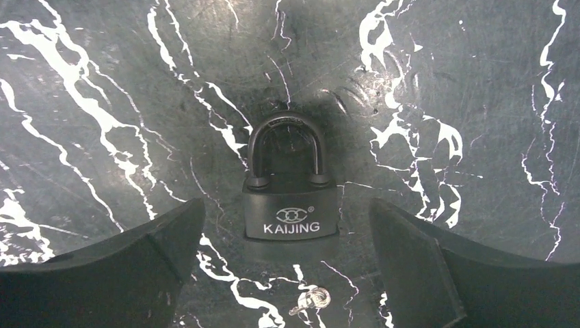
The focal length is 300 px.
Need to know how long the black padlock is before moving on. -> About 3.4 in.
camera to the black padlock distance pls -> About 6.2 in.
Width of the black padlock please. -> About 2.0 in.
